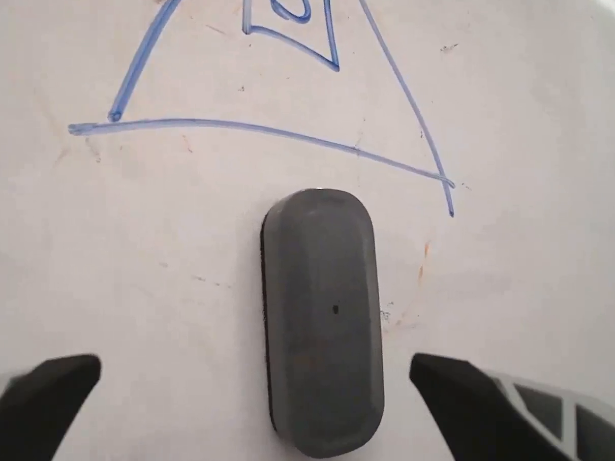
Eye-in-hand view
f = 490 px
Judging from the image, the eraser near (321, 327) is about 123 mm long.
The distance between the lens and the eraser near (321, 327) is 222 mm.
